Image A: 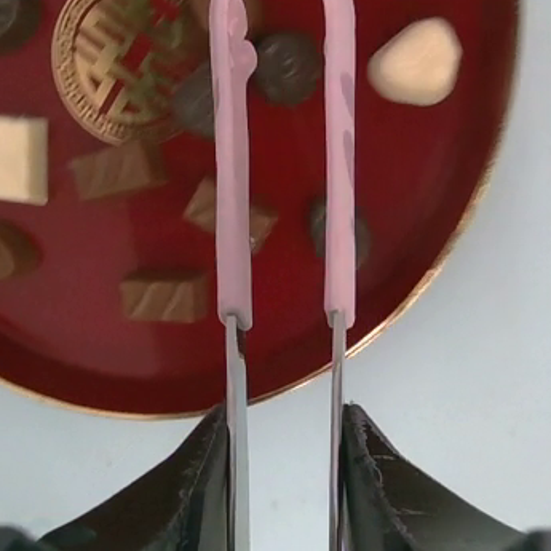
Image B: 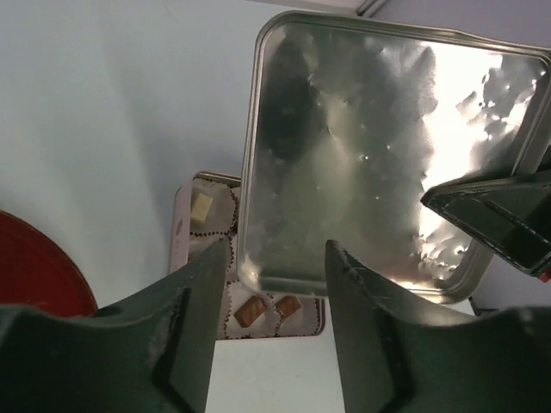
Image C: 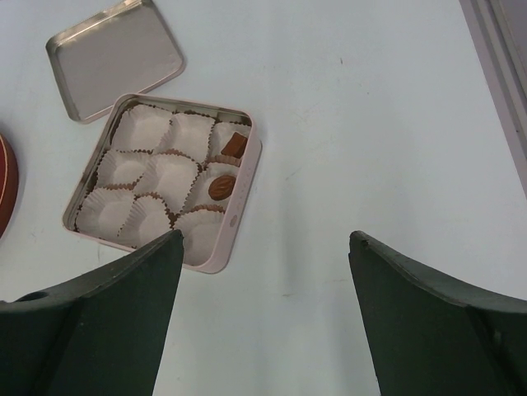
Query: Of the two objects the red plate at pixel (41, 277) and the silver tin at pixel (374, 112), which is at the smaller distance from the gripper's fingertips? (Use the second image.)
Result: the silver tin
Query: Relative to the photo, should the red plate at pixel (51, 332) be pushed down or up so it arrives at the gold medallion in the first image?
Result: up
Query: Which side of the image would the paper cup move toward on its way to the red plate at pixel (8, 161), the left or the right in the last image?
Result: left
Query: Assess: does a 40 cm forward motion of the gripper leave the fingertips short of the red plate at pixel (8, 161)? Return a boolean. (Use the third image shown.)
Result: false
